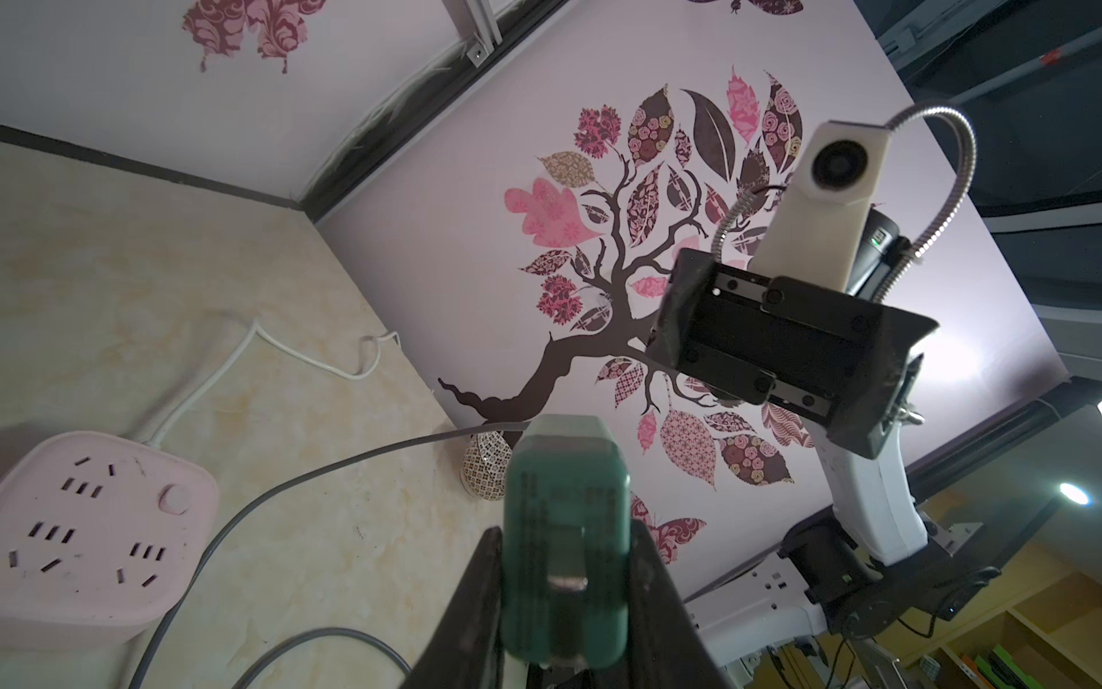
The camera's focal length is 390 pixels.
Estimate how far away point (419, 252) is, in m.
0.727
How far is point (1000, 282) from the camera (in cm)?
66.4
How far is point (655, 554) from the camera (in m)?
0.078
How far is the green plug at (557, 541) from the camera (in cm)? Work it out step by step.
Real span ~ 2.6 cm
Edge pixels: (502, 539), (629, 544)
Span in the image = sqrt((629 - 502)**2 + (544 - 539)**2) = 127 px
Depth = focal length * real span / span in the image = 390 * 2.6 / 127 = 8.0 cm
